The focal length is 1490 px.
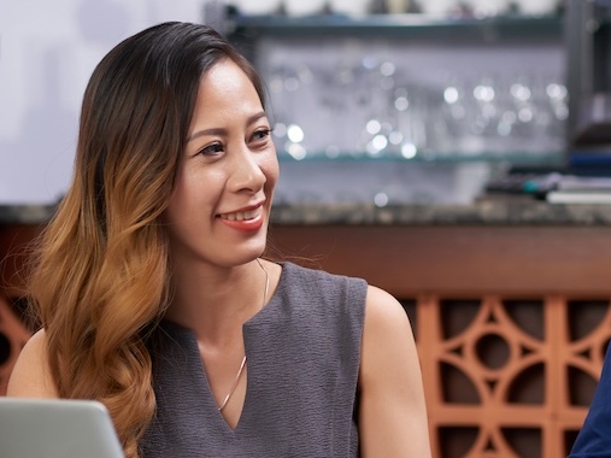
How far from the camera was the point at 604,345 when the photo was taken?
3046 mm

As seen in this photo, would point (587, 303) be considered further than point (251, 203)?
Yes

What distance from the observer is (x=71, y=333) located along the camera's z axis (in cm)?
172

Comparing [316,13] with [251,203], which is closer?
[251,203]

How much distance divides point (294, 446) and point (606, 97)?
2.61 meters

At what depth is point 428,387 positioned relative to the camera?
3.09 metres

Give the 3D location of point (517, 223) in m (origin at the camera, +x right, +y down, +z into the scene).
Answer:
(0.44, -0.01, 3.07)

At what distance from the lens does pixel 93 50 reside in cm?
570

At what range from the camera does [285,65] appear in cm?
560

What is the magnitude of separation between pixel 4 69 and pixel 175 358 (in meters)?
4.03

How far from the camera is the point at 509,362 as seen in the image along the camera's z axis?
10.1ft

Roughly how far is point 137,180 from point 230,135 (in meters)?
0.12

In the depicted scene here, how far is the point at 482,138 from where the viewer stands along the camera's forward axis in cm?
524

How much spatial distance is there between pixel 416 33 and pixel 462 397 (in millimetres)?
2626

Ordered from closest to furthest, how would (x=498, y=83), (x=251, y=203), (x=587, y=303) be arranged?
(x=251, y=203)
(x=587, y=303)
(x=498, y=83)

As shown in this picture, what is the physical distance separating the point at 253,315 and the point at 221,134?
22cm

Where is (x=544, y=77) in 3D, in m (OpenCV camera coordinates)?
(0.86, -0.54, 5.32)

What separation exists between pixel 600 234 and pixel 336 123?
2.65 meters

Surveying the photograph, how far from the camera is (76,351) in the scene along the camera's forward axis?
5.61 ft

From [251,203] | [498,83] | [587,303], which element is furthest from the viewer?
[498,83]

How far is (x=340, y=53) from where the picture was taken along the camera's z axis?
5.65 meters

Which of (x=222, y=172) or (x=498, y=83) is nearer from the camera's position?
(x=222, y=172)

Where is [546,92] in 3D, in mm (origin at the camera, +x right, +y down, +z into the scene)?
(850, -483, 5235)
